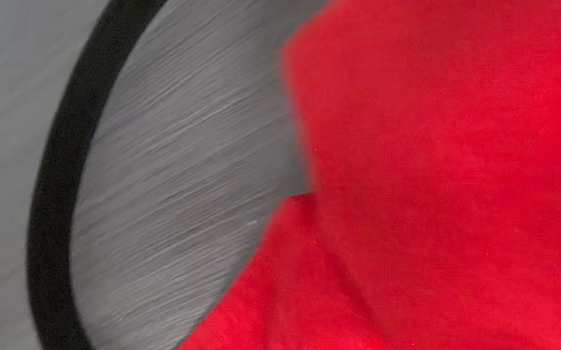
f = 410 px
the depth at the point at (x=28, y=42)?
33.9 centimeters
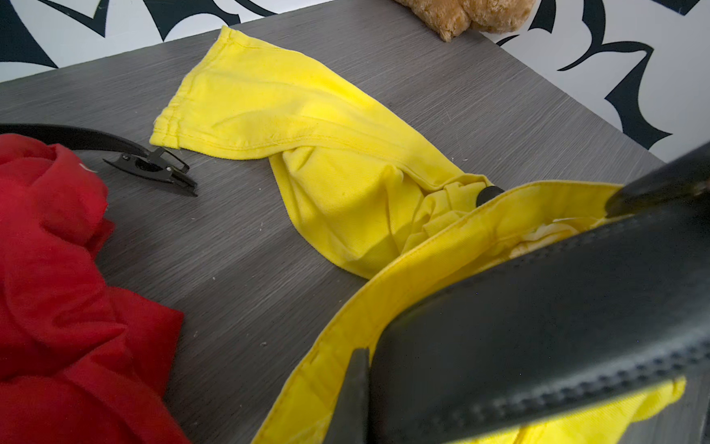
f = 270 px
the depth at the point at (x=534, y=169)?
35.5 centimeters
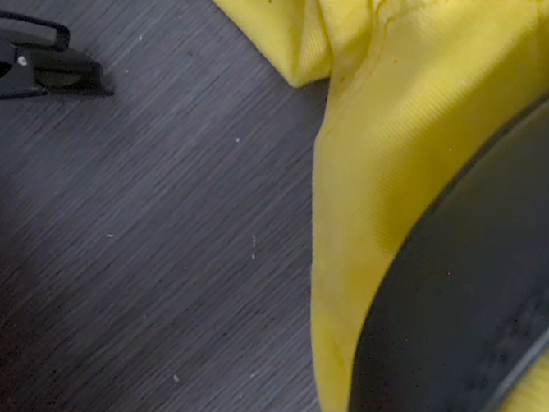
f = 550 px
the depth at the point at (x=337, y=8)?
15.3 centimeters
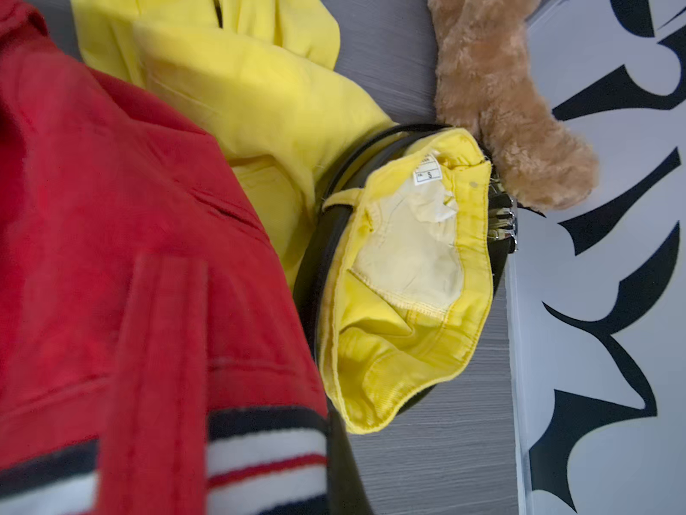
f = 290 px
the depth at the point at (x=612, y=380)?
32.0 centimeters
